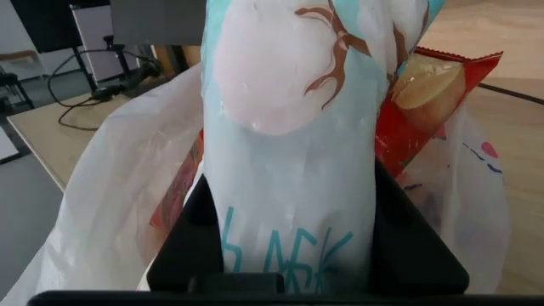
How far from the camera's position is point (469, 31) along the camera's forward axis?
371 mm

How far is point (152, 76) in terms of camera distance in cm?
73.7

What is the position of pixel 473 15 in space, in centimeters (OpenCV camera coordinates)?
(26.7, -18.0, 36.0)

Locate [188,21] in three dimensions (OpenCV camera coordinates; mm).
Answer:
(-119, -192, 404)

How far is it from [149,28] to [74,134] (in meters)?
0.24

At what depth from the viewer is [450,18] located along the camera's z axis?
0.38 m

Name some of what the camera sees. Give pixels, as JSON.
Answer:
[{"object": "pale blue packet", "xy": [289, 170]}]

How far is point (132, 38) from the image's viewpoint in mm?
608

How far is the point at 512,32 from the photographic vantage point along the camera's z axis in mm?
345

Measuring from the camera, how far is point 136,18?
56.7 centimetres

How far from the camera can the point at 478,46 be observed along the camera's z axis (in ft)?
1.23

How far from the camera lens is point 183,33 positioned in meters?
0.42
